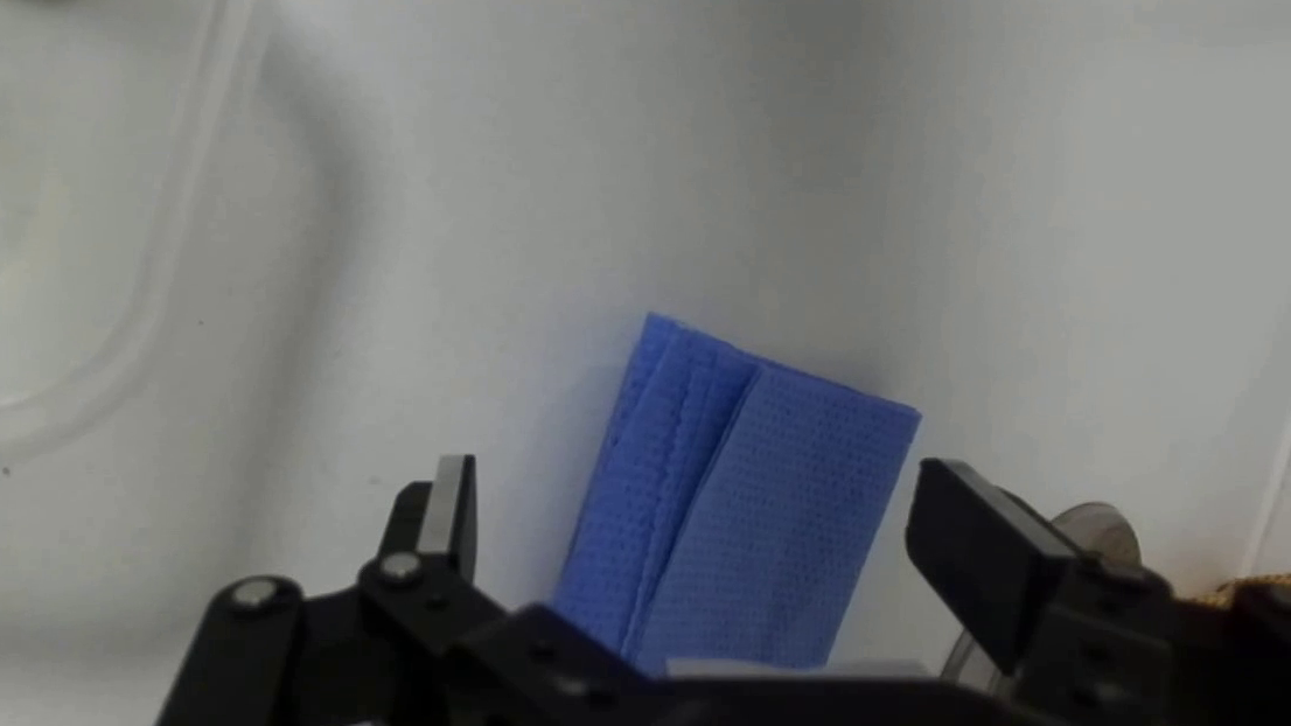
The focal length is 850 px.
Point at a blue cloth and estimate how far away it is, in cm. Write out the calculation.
Pixel: (754, 453)
Edges: (675, 656), (783, 366)
Apparent size = sqrt((783 - 675)**2 + (656 - 366)**2) = 309 px
Actual size ~ 8.6 cm
Depth = focal length * actual size / apparent size = 850 * 8.6 / 309 = 23.7 cm
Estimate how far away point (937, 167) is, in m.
0.28
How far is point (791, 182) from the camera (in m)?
0.24
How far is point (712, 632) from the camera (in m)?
0.24
